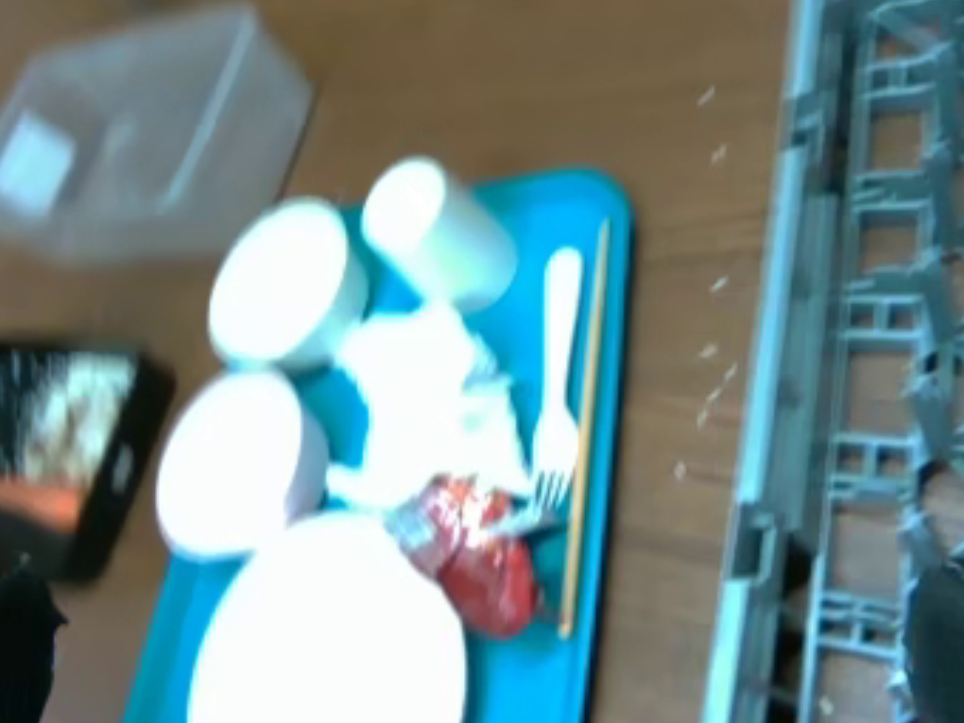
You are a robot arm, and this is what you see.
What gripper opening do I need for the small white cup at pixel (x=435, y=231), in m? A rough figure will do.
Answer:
Approx. 0.06 m
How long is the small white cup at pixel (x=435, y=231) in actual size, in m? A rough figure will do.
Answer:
Approx. 0.10 m
